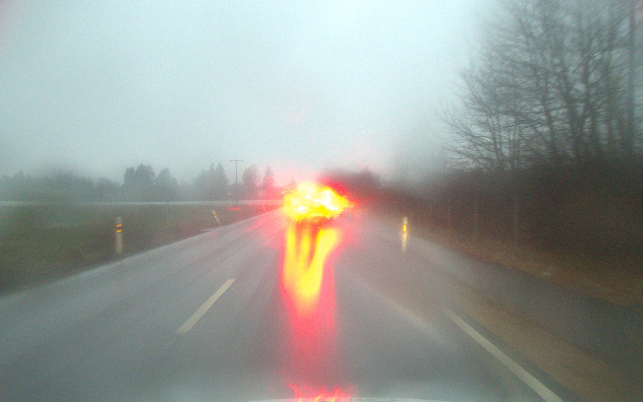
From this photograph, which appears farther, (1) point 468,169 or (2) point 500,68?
(1) point 468,169

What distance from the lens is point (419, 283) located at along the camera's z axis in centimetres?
997

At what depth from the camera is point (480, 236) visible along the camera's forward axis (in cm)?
2515

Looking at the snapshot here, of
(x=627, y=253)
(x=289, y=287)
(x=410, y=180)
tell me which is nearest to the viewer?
(x=289, y=287)

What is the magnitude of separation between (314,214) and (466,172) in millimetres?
10730

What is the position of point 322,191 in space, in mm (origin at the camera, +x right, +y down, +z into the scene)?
(-172, -256, 22649)

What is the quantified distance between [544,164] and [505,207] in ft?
16.5

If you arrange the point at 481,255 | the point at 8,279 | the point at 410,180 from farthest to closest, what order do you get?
the point at 410,180 → the point at 481,255 → the point at 8,279

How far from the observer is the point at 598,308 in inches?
361

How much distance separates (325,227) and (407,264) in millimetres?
9165

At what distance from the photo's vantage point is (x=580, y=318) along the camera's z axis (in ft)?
26.7

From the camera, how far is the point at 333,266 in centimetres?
2244

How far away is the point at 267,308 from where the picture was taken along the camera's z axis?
25.1 ft

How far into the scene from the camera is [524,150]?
18.3 m

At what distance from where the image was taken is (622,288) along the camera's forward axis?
1085cm

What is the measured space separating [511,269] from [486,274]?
2590 millimetres

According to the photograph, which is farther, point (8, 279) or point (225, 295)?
point (8, 279)

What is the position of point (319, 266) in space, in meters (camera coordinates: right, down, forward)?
(-0.31, 2.73, 22.44)

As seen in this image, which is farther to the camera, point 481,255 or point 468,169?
point 468,169

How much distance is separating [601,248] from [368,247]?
7354 mm

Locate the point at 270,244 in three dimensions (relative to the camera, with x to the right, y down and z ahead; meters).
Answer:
(-1.93, 1.52, 18.63)

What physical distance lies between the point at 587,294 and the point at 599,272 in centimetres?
319

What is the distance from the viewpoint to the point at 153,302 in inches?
315
